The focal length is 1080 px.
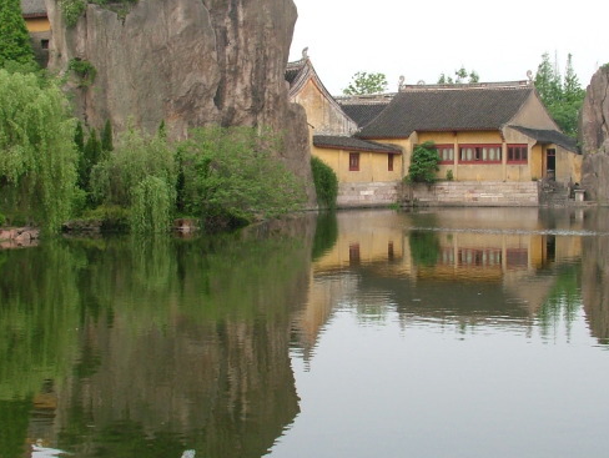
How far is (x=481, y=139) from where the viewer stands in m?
52.8

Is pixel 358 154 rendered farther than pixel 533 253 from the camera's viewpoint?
Yes

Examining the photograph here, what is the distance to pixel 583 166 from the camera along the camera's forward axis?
52.2 metres

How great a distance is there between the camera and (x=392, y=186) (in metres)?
51.3

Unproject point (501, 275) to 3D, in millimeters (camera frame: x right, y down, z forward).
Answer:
(3491, 820, 19037)

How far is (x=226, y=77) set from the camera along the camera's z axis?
40.2m

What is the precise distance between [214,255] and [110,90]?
539 inches

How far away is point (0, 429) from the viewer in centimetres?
818

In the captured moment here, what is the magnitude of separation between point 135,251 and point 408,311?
9905mm

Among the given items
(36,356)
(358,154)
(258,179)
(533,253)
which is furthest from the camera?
(358,154)

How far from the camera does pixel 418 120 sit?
53.8 metres

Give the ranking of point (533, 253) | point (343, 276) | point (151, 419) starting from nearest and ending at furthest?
point (151, 419) → point (343, 276) → point (533, 253)

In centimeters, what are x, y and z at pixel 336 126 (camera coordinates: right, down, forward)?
(152, -488, 5125)

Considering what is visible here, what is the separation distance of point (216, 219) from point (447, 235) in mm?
6693

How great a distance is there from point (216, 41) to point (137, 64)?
13.1 feet

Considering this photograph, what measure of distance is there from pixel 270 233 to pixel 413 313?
15.8 metres

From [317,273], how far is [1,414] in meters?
10.8

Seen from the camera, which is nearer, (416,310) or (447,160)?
(416,310)

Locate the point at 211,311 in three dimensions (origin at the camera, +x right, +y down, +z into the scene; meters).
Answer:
(-1.20, 1.06, 13.94)

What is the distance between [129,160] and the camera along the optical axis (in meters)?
29.0

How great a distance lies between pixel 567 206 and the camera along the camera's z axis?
167 feet

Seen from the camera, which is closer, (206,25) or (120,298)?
(120,298)

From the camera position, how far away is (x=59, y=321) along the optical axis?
1310 cm
